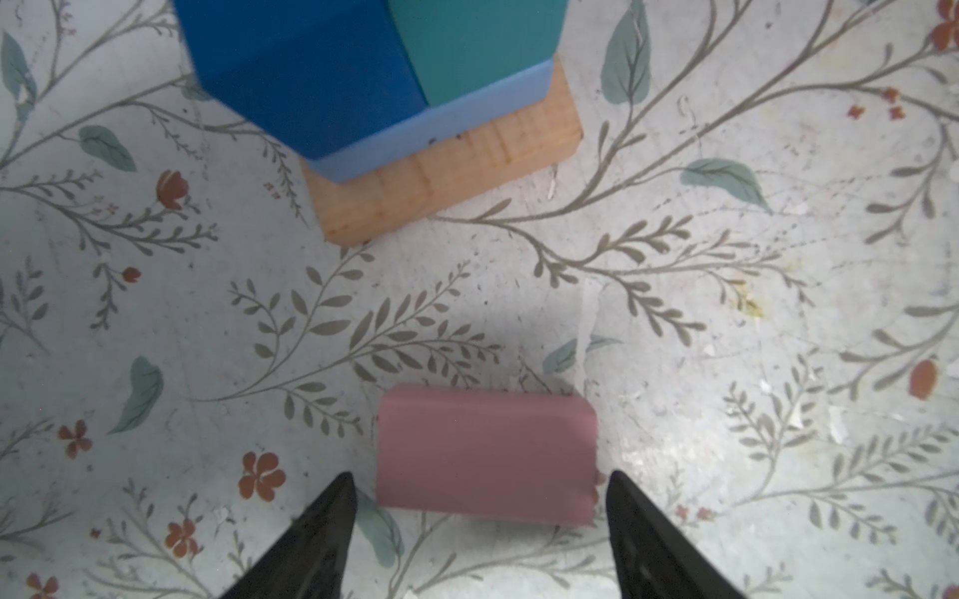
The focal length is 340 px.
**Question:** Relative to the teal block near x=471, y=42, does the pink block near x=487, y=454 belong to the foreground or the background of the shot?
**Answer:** The background.

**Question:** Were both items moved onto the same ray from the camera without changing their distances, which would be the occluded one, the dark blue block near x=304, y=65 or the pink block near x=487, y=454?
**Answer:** The pink block.

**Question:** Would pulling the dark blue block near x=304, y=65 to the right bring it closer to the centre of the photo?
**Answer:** Yes.

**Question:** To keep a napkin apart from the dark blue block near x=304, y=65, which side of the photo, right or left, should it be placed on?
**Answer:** Right.

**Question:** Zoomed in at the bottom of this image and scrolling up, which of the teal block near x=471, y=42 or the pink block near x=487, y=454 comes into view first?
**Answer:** The pink block.

